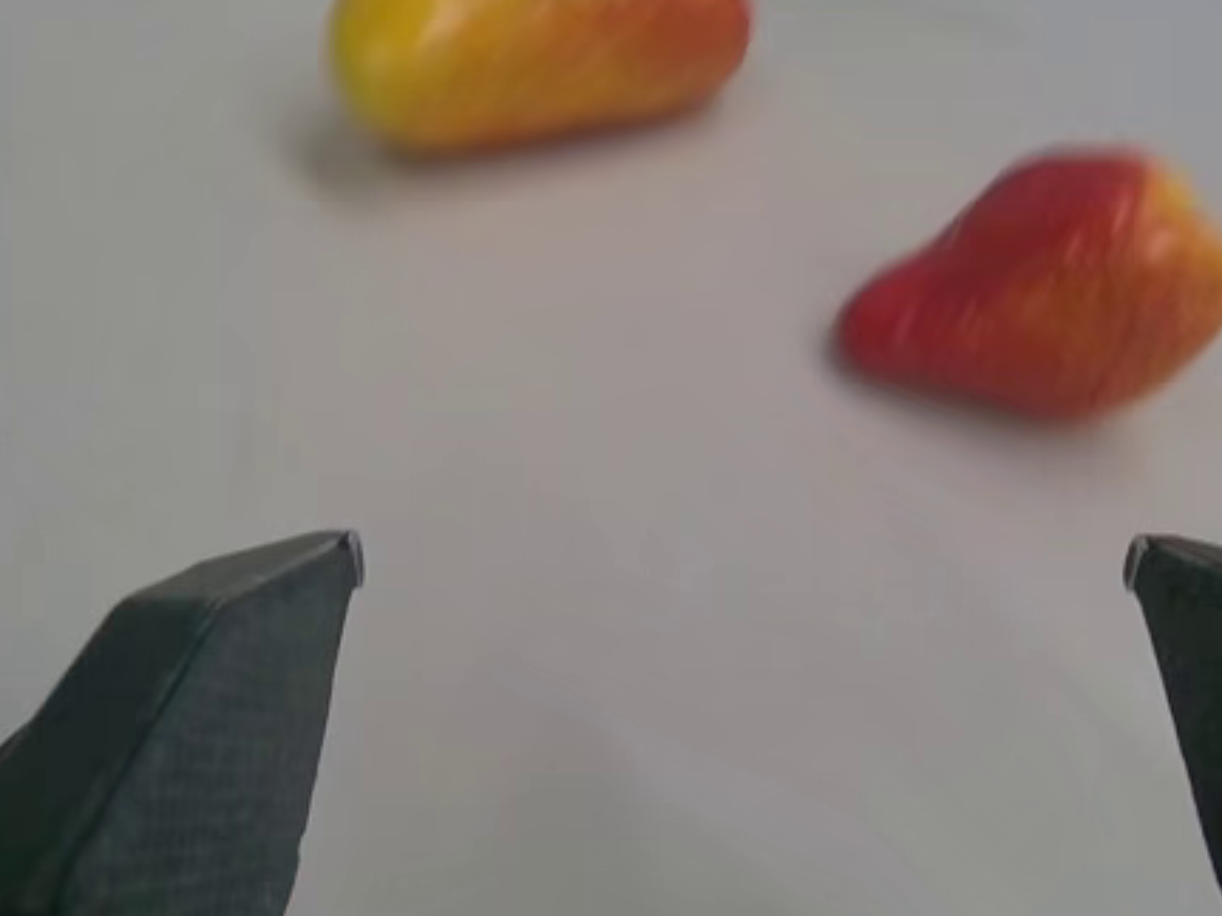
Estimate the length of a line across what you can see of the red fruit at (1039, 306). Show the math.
True size ≈ 5.1 cm
Opposite edges: (962, 209), (1120, 407)
Size in pixels = √((1120 − 962)² + (407 − 209)²) = 253 px
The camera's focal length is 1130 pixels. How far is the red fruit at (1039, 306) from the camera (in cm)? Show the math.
Distance from the camera = focal length × true size / size in pixels = 1130 × 5.1 / 253 = 22.8 cm
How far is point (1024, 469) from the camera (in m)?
0.227
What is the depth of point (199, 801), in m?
0.067
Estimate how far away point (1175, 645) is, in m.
0.095
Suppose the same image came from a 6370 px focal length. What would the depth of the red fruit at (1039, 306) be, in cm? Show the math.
Distance from the camera = focal length × true size / size in pixels = 6370 × 5.1 / 253 = 128.4 cm
